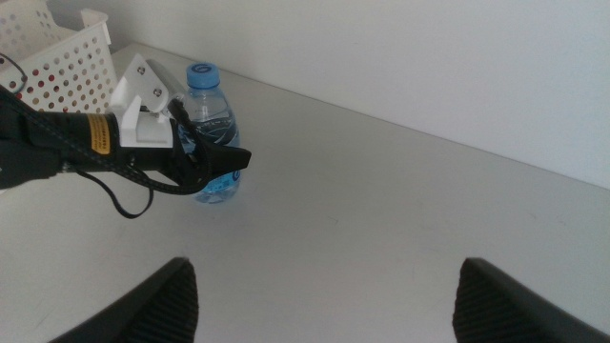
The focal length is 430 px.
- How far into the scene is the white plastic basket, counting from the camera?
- 555 mm.
